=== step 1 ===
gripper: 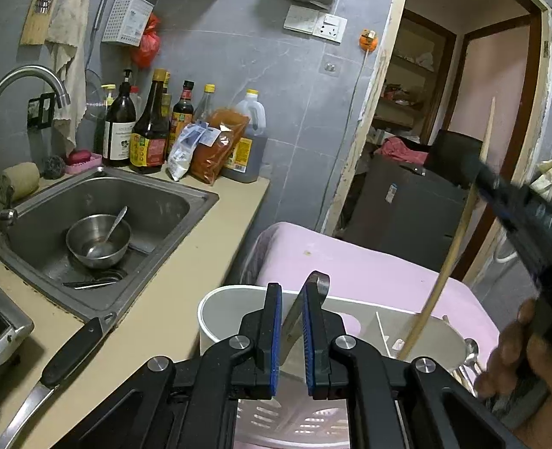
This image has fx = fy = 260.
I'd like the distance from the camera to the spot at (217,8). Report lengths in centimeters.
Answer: roughly 59.0 cm
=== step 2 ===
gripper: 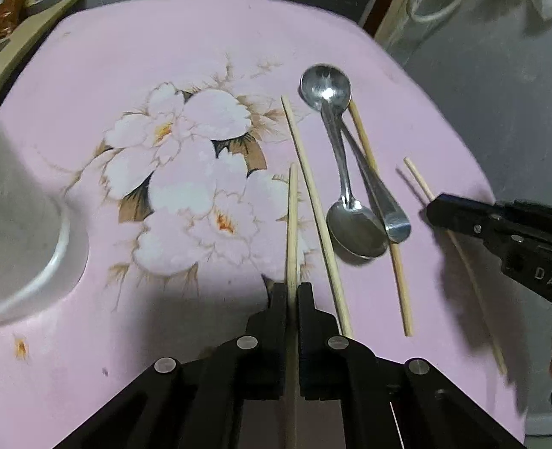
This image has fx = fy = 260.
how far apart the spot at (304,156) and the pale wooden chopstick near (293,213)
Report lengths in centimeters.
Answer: roughly 4.7 cm
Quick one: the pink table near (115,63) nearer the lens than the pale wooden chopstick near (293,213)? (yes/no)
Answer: no
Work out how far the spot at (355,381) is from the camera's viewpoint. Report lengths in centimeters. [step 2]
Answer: roughly 6.2 cm
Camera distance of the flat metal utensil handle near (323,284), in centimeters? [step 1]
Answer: roughly 11.8 cm
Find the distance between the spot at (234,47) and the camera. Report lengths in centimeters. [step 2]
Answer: roughly 22.4 cm
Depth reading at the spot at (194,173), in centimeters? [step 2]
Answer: roughly 15.6 cm
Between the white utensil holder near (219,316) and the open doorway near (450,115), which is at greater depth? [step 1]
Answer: the open doorway
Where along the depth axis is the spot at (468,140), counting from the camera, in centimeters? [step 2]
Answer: roughly 63.6 cm
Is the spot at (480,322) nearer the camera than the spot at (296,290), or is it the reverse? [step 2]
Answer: the spot at (296,290)
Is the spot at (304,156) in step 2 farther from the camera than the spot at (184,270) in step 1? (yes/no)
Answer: no
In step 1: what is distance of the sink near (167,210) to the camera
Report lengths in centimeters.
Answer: roughly 57.5 cm
